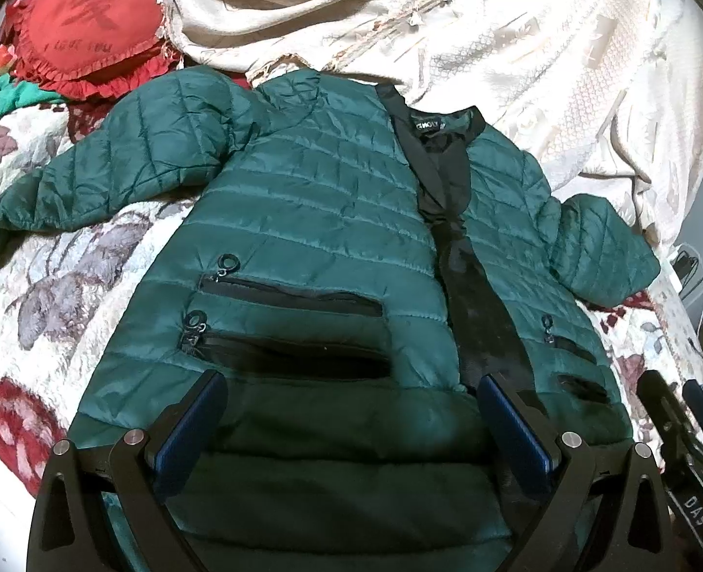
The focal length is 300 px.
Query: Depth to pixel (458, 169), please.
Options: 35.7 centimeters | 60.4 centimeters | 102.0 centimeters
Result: 35.7 centimeters
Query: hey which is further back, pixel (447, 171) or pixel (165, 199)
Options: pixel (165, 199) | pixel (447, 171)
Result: pixel (447, 171)
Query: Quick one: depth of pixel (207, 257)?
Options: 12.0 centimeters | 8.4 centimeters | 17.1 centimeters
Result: 17.1 centimeters
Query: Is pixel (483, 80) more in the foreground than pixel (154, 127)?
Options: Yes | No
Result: No
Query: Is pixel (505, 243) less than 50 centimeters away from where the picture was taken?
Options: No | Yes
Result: Yes
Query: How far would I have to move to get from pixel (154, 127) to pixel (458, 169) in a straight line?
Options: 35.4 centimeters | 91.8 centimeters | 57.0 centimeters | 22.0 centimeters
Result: 35.4 centimeters
